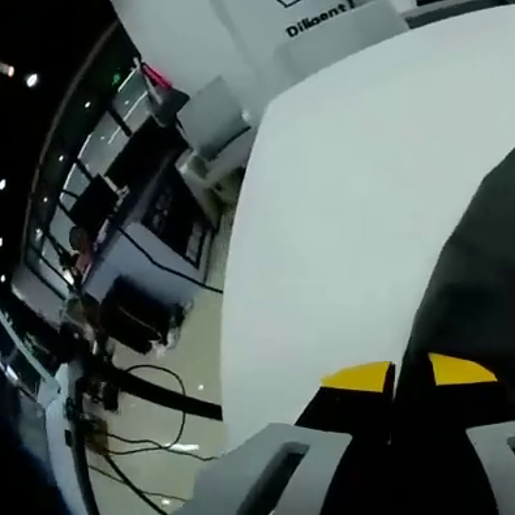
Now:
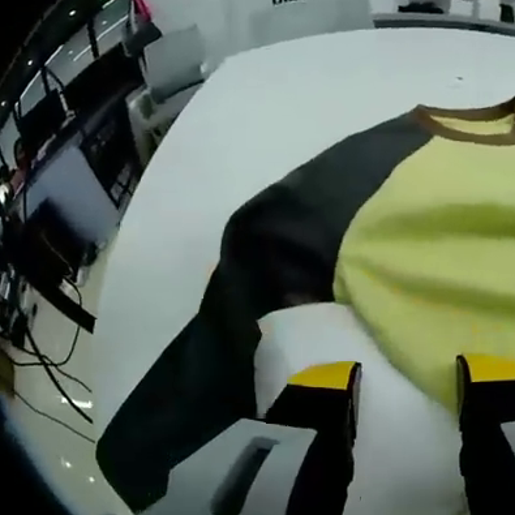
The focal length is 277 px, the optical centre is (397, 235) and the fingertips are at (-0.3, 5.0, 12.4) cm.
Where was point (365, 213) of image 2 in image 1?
out of view
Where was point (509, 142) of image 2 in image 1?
out of view
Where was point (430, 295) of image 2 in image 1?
out of view
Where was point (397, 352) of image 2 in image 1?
out of view
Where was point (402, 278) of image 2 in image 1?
out of view
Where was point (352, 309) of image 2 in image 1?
out of view
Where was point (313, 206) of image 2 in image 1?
[497, 287]
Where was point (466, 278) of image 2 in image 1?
out of view
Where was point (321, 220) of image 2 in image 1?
out of view
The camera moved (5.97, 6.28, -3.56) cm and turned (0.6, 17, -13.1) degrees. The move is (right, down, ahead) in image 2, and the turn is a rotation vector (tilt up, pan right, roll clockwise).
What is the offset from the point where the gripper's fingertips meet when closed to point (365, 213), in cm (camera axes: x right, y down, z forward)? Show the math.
Match in image 1: out of view, so can't triangulate
Estimated depth ≈ 19.0 cm
Right of the camera = (x - centre x) · depth / focal length = (365 - 397) · 19.0 / 277 = -2.2 cm
Down from the camera = (y - centre y) · depth / focal length = (213 - 235) · 19.0 / 277 = -1.5 cm
Offset = (right, down, depth) - fingertips = (-2.2, -1.5, 19.0) - (-0.3, 5.0, 12.4) = (-1.9, -6.5, 6.6) cm
Would closing now pinch that exact spot? no
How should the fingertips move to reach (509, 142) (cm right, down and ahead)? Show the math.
Match in image 1: out of view, so can't triangulate
Estimated depth ≈ 25.7 cm
Right of the camera ≈ 11.5 cm
Down from the camera ≈ -9.6 cm
Offset = (right, down, depth) - fingertips = (11.5, -9.6, 25.7) - (-0.3, 5.0, 12.4) = (11.8, -14.6, 13.3) cm
Would closing now pinch that exact spot? no
